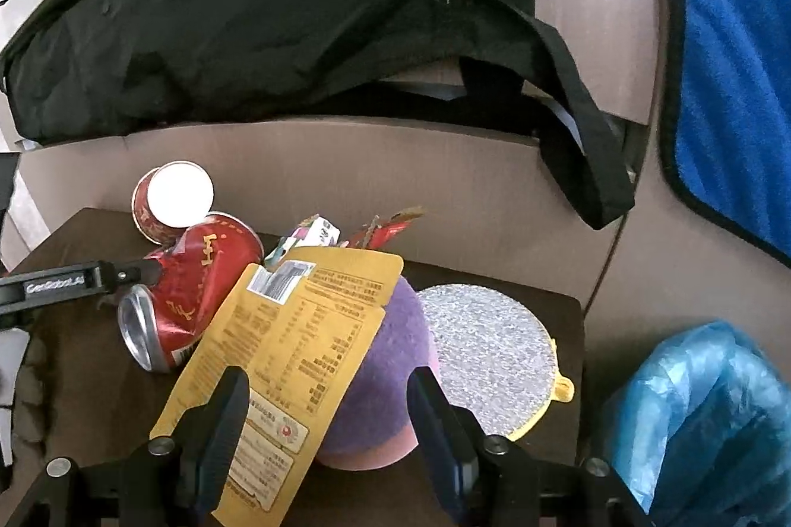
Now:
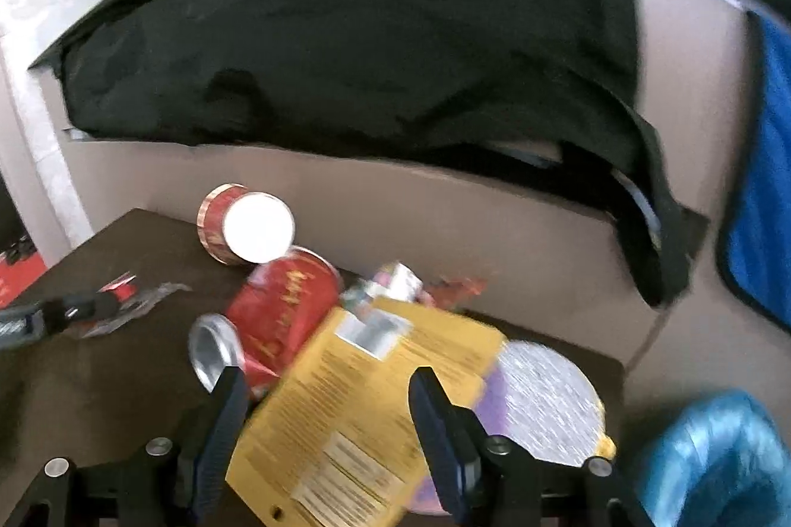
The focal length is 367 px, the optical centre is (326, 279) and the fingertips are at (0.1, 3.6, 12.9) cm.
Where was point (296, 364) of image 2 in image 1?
[211, 324]
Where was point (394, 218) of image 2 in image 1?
[311, 173]
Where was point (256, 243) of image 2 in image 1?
[177, 213]
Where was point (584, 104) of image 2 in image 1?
[473, 18]
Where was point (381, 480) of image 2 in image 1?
[286, 429]
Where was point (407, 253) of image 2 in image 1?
[327, 206]
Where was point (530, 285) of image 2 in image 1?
[457, 222]
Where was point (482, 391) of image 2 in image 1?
[382, 321]
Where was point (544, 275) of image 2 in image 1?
[471, 210]
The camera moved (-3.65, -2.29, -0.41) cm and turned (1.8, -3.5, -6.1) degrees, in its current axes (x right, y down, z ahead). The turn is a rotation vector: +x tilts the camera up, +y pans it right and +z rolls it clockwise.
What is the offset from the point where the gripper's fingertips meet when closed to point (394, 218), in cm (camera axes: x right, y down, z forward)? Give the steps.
Match in image 1: (311, 173)
Lens distortion: small
With the camera's turn undone = (311, 173) rotated by (-1.8, 3.5, 6.1) degrees = (344, 186)
Shift in x = 344 - 394 = -50 px
Pixels from centre = 344 - 326 = 18 px
Depth = (focal length · move right - pixels from centre · move ahead) / shift = (367 · (-3.65) - 18 · (-0.41)) / (-50) = (-1339.55 - (-7.38)) / (-50) = -1332.17 / (-50) = 26.6 cm
Right of the camera = (x - centre x) · depth / focal length = (394 - 326) · 26.6 / 367 = 4.9 cm
Down from the camera = (y - centre y) · depth / focal length = (218 - 279) · 26.6 / 367 = -4.4 cm
From the fingertips = (right, down, depth) - fingertips = (4.9, -4.4, 26.6) - (0.1, 3.6, 12.9) = (4.8, -8.0, 13.7) cm
Between the fingers? no
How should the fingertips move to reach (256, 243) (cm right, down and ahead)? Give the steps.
Match in image 1: (177, 213)
Lens distortion: too large to triangulate
Estimated depth ≈ 25.4 cm
Right of the camera = (x - centre x) · depth / focal length = (256 - 326) · 25.4 / 367 = -4.8 cm
Down from the camera = (y - centre y) · depth / focal length = (243 - 279) · 25.4 / 367 = -2.5 cm
From the fingertips = (right, down, depth) - fingertips = (-4.8, -2.5, 25.4) - (0.1, 3.6, 12.9) = (-4.9, -6.1, 12.5) cm
Between the fingers? no
